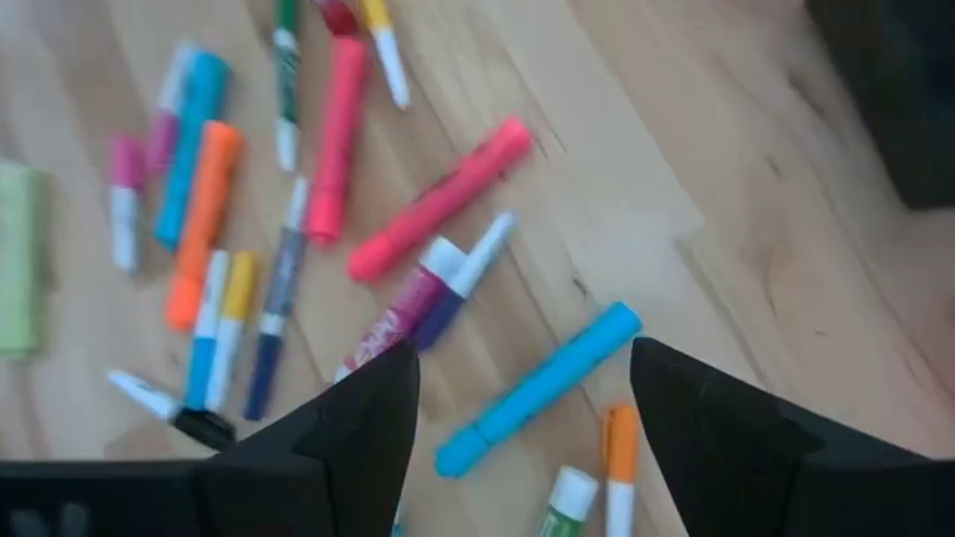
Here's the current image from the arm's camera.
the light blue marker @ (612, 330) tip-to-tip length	12 cm
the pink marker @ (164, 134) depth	29 cm
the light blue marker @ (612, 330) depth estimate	23 cm
